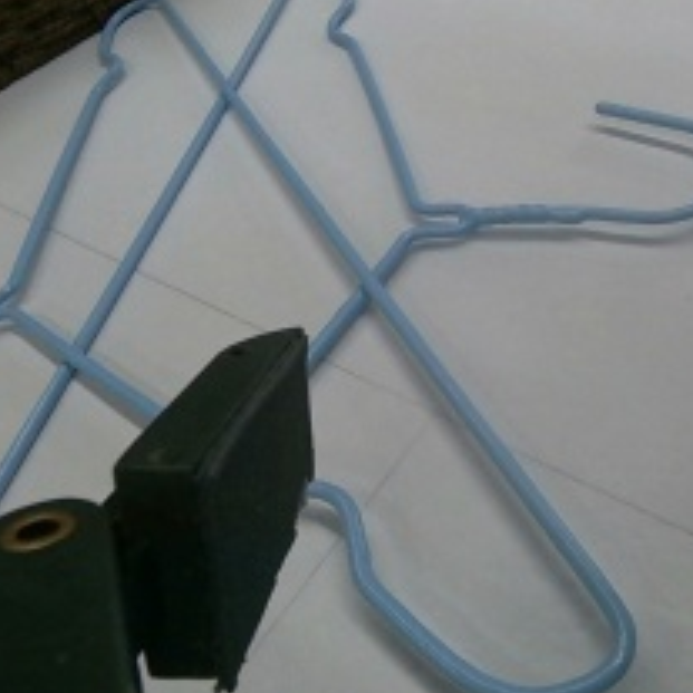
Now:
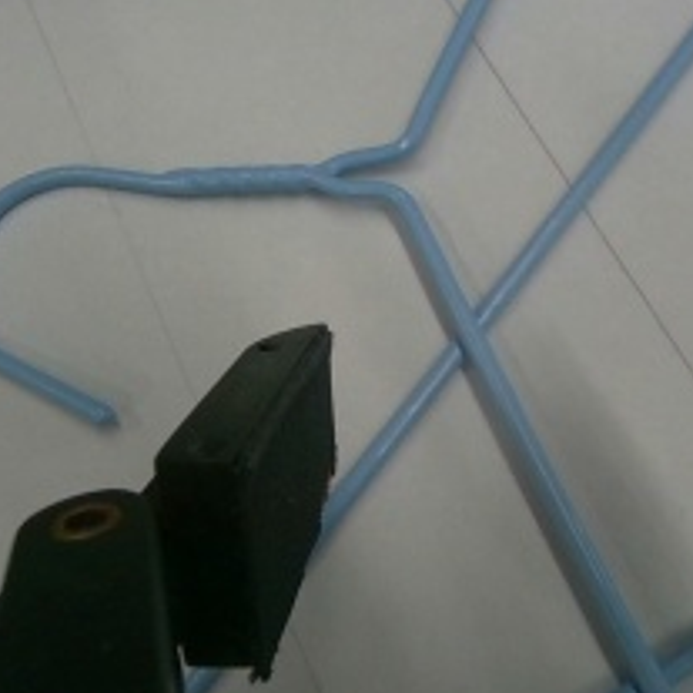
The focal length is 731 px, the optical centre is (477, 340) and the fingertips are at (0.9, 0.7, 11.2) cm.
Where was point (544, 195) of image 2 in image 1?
[107, 275]
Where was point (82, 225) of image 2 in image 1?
out of view
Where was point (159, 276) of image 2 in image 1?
out of view
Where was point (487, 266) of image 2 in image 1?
[77, 322]
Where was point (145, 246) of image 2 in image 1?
out of view
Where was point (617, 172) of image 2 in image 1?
[152, 245]
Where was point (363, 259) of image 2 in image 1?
out of view
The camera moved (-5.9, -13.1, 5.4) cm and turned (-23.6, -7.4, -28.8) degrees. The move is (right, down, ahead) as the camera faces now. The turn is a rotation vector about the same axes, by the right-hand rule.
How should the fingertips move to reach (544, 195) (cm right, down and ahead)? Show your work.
In image 1: (107, 275)
Lens distortion: small
Corrected for the turn = (107, 275) rotated by (23.6, 7.4, 28.8) degrees = (327, -215)
Disparity in y = -215 - 195 = -410 px
Pixels from centre = -215 - 340 = -555 px
Depth = (focal length * move down - pixels from centre * move ahead) / disparity = (731 * (-13.1) - (-555) * 5.4) / (-410) = (-9576.1 - (-2997)) / (-410) = -6579.1 / (-410) = 16.0 cm
Right of the camera = (x - centre x) * depth / focal length = (544 - 477) * 16.0 / 731 = 1.5 cm
Down from the camera = (y - centre y) * depth / focal length = (195 - 340) * 16.0 / 731 = -3.2 cm
Offset = (right, down, depth) - fingertips = (1.5, -3.2, 16.0) - (0.9, 0.7, 11.2) = (0.6, -3.9, 4.8) cm
Would the fingertips close on that exact spot? no
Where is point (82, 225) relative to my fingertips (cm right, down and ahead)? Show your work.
In image 1: out of view, so can't triangulate
Depth by eye: about 16.1 cm
Right of the camera = (x - centre x) * depth / focal length = (82 - 477) * 16.1 / 731 = -8.7 cm
Down from the camera = (y - centre y) * depth / focal length = (225 - 340) * 16.1 / 731 = -2.5 cm
Offset = (right, down, depth) - fingertips = (-8.7, -2.5, 16.1) - (0.9, 0.7, 11.2) = (-9.6, -3.2, 4.9) cm
Would the fingertips close on that exact spot? no
